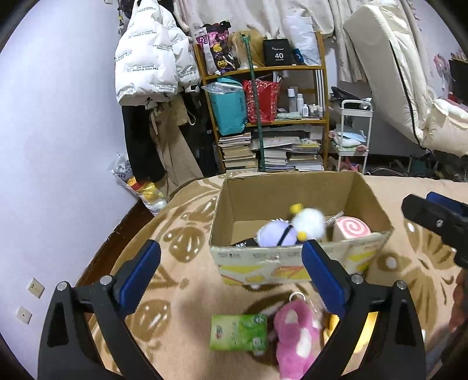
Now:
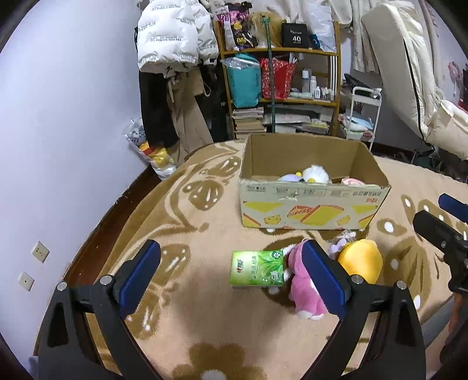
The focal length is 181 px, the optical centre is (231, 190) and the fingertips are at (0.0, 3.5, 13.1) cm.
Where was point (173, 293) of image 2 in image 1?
[156, 352]
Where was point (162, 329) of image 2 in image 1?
out of view
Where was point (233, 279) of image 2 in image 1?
[213, 345]
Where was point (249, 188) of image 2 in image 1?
[221, 254]
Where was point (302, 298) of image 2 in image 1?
[286, 366]
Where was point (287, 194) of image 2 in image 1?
[267, 258]
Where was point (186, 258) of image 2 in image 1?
[168, 317]
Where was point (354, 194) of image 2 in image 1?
[350, 246]
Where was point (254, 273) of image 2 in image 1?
[234, 340]
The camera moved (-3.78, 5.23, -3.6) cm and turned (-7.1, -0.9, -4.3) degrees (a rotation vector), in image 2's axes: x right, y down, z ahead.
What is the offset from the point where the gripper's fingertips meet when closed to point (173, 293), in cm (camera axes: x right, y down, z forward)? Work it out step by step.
In image 1: (156, 352)
Lens distortion: too large to triangulate
Depth ≈ 24.2 cm
Right of the camera ≈ -9.1 cm
Down from the camera ≈ 16.3 cm
From the fingertips = (right, down, depth) - fingertips = (-9.1, 16.3, 24.2) - (0.0, 3.5, 13.1) = (-9.1, 12.8, 11.1) cm
Between the fingers? no
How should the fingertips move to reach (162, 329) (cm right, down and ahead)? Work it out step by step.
In image 1: out of view, so can't triangulate
Depth ≈ 19.5 cm
Right of the camera ≈ -10.3 cm
Down from the camera ≈ 20.6 cm
From the fingertips = (right, down, depth) - fingertips = (-10.3, 20.6, 19.5) - (0.0, 3.5, 13.1) = (-10.3, 17.1, 6.4) cm
Between the fingers? no
